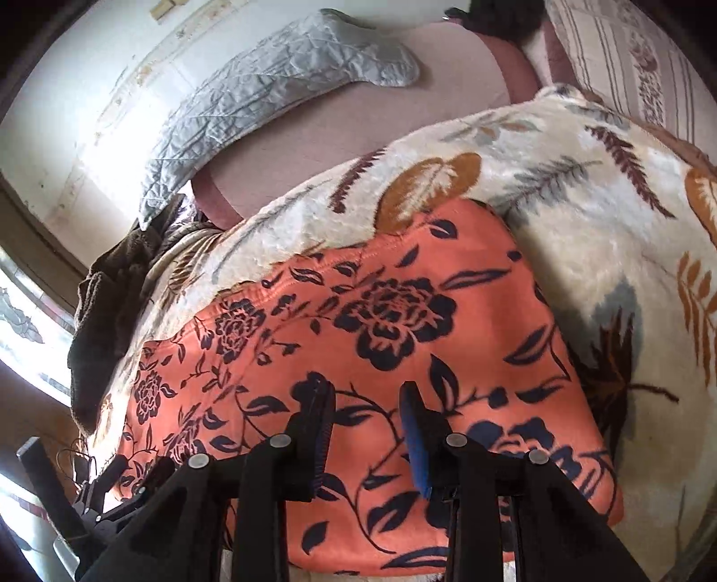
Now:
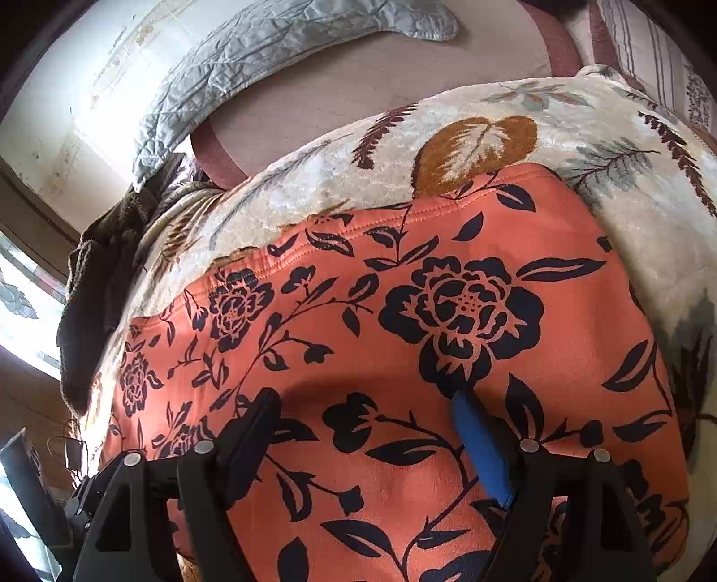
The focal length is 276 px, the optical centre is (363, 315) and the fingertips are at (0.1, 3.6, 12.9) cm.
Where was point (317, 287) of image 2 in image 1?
[297, 309]
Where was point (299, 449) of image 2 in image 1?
[275, 419]
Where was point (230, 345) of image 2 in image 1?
[232, 358]
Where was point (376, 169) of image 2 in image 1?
[347, 212]
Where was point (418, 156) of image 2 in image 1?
[380, 200]
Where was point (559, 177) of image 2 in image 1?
[488, 206]
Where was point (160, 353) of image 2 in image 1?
[172, 369]
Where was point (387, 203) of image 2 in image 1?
[352, 242]
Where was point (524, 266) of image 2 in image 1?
[444, 280]
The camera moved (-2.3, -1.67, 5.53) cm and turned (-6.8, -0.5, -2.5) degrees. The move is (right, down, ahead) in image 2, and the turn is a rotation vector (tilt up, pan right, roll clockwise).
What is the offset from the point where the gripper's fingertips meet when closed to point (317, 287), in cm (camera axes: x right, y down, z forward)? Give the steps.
Same point in image 1: (297, 309)
Lens distortion: small
Without the rotation = (297, 309) rotated by (6.8, 0.5, 2.5) degrees = (300, 273)
Disparity in x = 300 − 317 = -17 px
Pixels from centre = 300 − 363 = -63 px
Depth = (focal length × move right − pixels from centre × move ahead) ÷ disparity = (276 × (-2.3) − (-63) × 5.53) ÷ (-17) = (-634.8 − (-348.39)) ÷ (-17) = -286.41 ÷ (-17) = 16.8 cm
Right of the camera = (x − centre x) × depth ÷ focal length = (317 − 363) × 16.8 ÷ 276 = -2.8 cm
Down from the camera = (y − centre y) × depth ÷ focal length = (287 − 315) × 16.8 ÷ 276 = -1.7 cm
From the fingertips = (right, down, depth) − fingertips = (-2.8, -1.7, 16.8) − (0.1, 3.6, 12.9) = (-2.9, -5.3, 3.9) cm
Between the fingers? no
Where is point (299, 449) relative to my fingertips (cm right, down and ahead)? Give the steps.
Same point in image 1: (275, 419)
Lens distortion: noticeable, but triangulation still works here
Without the rotation = (275, 419) rotated by (6.8, 0.5, 2.5) degrees = (277, 379)
Disparity in y = 379 − 449 = -70 px
Pixels from centre = 379 − 315 = 64 px
Depth = (focal length × move down − pixels from centre × move ahead) ÷ disparity = (276 × (-1.67) − 64 × 5.53) ÷ (-70) = (-460.92 − 353.92) ÷ (-70) = -814.84 ÷ (-70) = 11.6 cm
Right of the camera ≈ -3.0 cm
Down from the camera ≈ 6.3 cm
From the fingertips = (right, down, depth) − fingertips = (-3.0, 6.3, 11.6) − (0.1, 3.6, 12.9) = (-3.1, 2.7, -1.3) cm
Between the fingers? no
